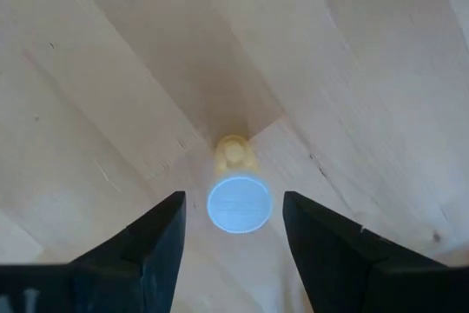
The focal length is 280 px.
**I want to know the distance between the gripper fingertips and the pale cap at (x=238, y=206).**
Roughly 0.002 m.

